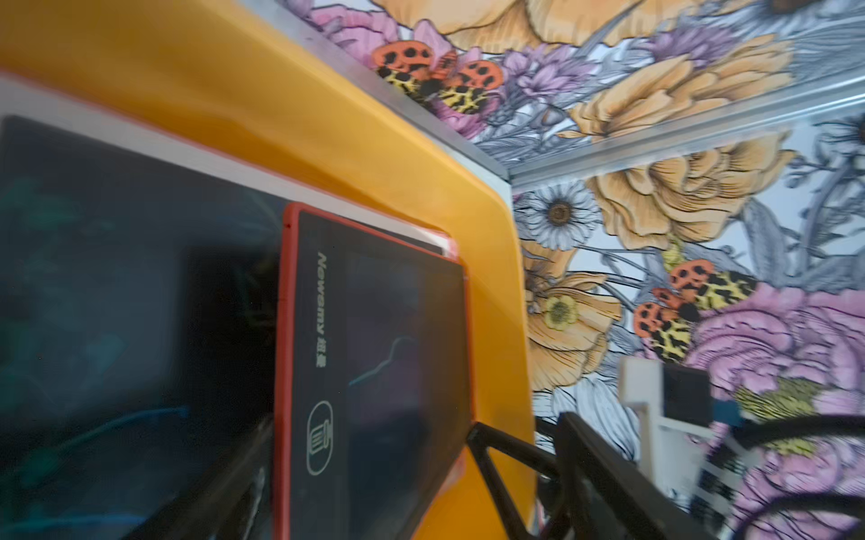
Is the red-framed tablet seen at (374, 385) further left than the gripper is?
Yep.

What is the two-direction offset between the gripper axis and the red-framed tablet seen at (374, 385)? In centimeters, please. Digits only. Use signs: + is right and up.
(-2.2, -2.1)

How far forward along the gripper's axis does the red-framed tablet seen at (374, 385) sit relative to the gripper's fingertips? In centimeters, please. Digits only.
3.7

